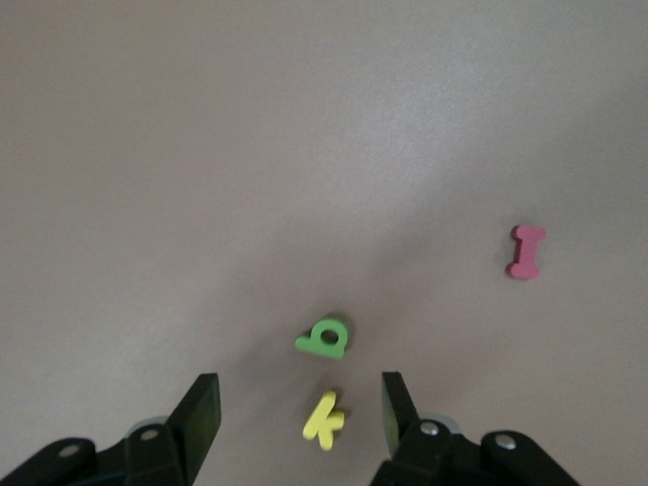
> Would the yellow letter located at column 325, row 420 be more than 56 centimeters from the camera in this shot?
no
> Measure how far the loose green letter located at column 324, row 338 and the yellow letter located at column 325, row 420 are from each other. In cm, please.
5.3 centimeters
> From where this photo was taken, how far away is the loose green letter located at column 324, row 338 in cm?
25.8 centimeters
> is the surface at column 64, row 406 behind the surface at column 488, row 39 depth-wise
yes
> From this vantage point, how far off is the surface at column 600, row 192 in cm?
23.3 centimeters
